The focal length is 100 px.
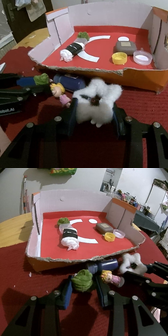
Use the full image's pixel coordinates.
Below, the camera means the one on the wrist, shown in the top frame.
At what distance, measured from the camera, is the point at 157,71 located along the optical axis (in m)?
0.083

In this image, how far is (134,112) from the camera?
4.56 inches

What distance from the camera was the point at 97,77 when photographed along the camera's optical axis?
0.418ft

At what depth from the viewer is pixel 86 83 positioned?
0.496 feet

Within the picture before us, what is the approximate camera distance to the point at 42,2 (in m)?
0.915

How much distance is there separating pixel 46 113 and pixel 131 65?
171mm

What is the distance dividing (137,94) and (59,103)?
0.125m

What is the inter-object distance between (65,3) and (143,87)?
1551 millimetres

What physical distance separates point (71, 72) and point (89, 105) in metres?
0.057

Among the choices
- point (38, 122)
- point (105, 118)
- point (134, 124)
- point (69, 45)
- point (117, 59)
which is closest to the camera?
point (134, 124)

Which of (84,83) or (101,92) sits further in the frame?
(84,83)

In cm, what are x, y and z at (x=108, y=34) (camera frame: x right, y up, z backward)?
(7.6, 15.3, -26.2)

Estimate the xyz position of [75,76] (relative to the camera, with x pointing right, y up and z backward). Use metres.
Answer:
(-0.013, 0.011, -0.144)

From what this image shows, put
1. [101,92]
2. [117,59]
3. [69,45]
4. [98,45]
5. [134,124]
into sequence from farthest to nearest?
[98,45]
[69,45]
[117,59]
[101,92]
[134,124]

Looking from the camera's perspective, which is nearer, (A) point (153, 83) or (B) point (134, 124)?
(B) point (134, 124)

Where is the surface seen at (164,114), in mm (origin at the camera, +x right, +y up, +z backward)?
(114, -48, -98)

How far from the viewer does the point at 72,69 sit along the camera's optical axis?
0.409 feet

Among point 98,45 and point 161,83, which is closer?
point 161,83

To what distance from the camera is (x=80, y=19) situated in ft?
0.873

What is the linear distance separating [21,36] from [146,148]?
4.524ft

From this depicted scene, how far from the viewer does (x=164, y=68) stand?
11.1 cm

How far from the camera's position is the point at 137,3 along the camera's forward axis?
15.7 centimetres

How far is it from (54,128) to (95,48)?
205mm
